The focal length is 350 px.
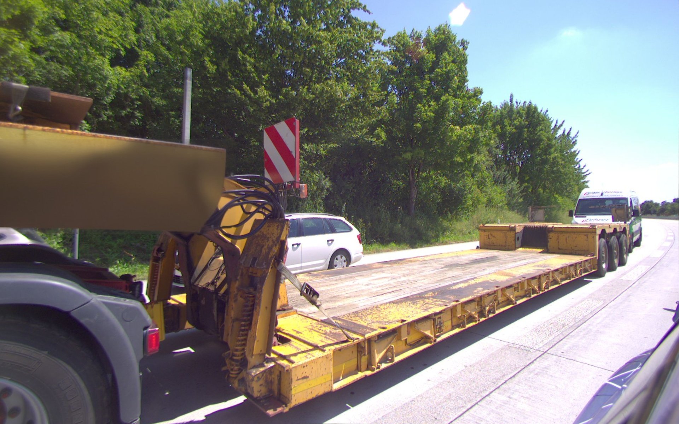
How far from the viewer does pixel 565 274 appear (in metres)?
6.57

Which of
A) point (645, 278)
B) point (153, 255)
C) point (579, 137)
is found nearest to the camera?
point (153, 255)

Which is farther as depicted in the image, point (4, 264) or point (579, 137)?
point (579, 137)

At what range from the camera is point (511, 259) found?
6.75 m

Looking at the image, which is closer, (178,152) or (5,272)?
(178,152)

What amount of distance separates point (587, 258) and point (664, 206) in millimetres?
5112

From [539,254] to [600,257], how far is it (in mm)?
1297

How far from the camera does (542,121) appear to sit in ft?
113

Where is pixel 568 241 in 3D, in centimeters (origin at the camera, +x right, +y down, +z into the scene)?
(551, 77, 828)

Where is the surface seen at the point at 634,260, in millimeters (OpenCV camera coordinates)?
(9075, 1536, 10651)

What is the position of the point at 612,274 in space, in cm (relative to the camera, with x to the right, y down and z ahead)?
(653, 151, 827)

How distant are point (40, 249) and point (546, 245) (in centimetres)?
1003

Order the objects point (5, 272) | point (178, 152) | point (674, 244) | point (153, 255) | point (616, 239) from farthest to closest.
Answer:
point (674, 244) > point (616, 239) > point (153, 255) > point (5, 272) > point (178, 152)

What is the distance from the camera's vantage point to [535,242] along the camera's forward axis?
932 centimetres

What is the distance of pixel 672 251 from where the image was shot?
42.5ft

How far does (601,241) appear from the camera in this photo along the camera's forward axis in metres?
7.92

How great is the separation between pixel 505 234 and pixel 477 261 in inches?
132

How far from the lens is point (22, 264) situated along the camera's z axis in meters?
2.68

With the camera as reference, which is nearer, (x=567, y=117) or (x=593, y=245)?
(x=593, y=245)

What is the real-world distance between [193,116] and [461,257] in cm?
627

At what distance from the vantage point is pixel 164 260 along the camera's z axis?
3877 millimetres

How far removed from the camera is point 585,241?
8.06m

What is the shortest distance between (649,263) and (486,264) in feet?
23.8
